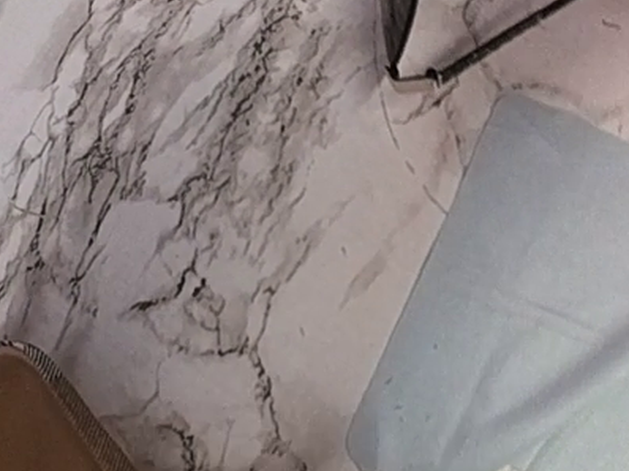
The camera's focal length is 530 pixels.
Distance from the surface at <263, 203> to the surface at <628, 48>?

That's roughly 14.9 cm.

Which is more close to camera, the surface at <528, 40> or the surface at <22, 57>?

The surface at <528, 40>, I think.

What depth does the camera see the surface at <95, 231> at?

About 18.5 cm from the camera.

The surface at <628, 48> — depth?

That's 17.1 cm.

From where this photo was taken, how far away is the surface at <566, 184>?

The surface at <566, 184> sits about 16.2 cm away.

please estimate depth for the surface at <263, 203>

Looks like 17.7 cm.

